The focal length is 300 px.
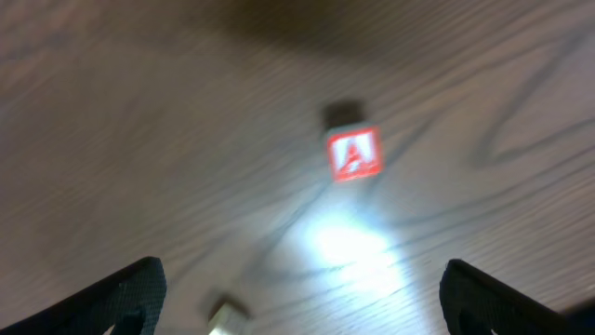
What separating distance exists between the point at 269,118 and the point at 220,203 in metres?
0.07

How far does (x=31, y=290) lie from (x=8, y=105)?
0.513 feet

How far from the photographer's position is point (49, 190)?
23.5cm

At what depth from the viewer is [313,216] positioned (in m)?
0.23

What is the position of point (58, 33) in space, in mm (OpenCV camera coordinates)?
(-168, -93, 207)

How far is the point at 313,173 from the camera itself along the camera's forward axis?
226mm

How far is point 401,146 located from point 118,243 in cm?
23.5

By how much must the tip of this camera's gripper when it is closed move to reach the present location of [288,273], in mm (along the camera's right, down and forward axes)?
(-8, 52, 150)

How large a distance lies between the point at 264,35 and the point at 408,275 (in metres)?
0.21

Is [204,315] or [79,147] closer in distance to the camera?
[79,147]

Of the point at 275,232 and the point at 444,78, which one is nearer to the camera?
the point at 444,78

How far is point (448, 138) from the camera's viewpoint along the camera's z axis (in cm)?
21.7

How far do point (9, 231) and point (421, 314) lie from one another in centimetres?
34.6

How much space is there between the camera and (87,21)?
0.674ft

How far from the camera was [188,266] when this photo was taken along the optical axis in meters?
0.25

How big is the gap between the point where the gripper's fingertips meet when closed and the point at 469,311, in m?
0.05

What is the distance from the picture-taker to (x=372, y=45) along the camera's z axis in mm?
204

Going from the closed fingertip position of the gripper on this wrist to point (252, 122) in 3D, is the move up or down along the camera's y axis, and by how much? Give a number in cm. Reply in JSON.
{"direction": "up", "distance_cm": 6.6}

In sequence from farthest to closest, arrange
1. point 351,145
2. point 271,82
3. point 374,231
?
point 374,231 > point 271,82 > point 351,145

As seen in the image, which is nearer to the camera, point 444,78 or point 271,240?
point 444,78

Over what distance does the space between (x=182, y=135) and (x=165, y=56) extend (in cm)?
5.6

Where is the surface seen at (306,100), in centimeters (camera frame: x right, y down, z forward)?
(0.5, -4.7, 21.4)

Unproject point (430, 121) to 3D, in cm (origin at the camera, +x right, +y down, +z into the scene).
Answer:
(9.3, -3.3, 21.4)

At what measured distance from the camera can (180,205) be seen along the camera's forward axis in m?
0.23

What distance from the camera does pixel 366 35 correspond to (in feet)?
0.67

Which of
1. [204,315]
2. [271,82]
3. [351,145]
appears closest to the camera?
[351,145]

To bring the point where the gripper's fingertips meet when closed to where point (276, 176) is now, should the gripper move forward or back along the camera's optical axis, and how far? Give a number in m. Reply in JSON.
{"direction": "forward", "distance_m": 0.132}
